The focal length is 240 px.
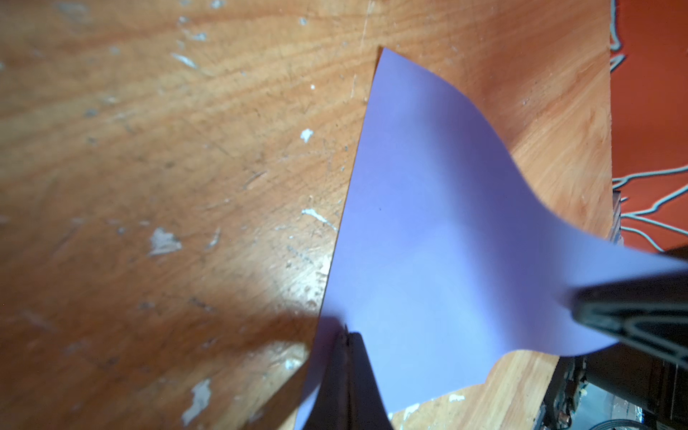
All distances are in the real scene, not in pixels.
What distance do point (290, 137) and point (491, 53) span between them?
0.485ft

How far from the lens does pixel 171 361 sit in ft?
0.215

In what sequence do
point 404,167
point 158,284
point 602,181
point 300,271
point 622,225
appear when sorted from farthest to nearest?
1. point 622,225
2. point 602,181
3. point 404,167
4. point 300,271
5. point 158,284

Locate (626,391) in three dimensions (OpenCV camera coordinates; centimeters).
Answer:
(32.8, 20.2, 28.1)

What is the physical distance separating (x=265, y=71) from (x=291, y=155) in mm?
25

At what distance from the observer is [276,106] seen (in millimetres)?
77

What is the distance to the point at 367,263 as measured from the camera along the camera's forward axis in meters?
0.101

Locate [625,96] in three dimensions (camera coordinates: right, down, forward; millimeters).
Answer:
(452, -170, 389)

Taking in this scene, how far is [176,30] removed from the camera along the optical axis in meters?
0.062

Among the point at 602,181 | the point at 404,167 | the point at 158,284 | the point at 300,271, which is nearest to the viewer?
the point at 158,284

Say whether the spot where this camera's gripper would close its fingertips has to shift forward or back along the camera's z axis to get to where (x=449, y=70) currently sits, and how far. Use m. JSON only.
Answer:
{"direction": "forward", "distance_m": 0.032}

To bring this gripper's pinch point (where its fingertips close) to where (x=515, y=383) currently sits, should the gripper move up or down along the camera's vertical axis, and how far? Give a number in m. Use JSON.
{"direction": "down", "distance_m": 0.093}

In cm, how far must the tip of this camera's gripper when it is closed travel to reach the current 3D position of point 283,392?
2.7

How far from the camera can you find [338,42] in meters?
0.089

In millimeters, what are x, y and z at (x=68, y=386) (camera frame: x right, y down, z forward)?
(-63, 38, 55)

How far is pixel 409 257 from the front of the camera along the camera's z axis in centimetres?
11.1

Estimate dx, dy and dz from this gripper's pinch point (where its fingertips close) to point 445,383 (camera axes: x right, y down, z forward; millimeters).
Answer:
(57, 46, 46)

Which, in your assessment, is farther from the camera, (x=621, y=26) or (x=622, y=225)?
(x=622, y=225)

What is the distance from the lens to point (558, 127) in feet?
0.757

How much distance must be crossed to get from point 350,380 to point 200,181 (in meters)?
0.069

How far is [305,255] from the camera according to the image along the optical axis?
3.40 inches

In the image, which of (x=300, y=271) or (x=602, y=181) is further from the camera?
(x=602, y=181)

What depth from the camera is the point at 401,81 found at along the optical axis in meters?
0.106

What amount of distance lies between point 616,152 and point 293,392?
0.609m

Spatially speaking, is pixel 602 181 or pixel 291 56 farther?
pixel 602 181

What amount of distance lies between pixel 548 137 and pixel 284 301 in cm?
25.9

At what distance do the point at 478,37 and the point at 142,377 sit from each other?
0.204 m
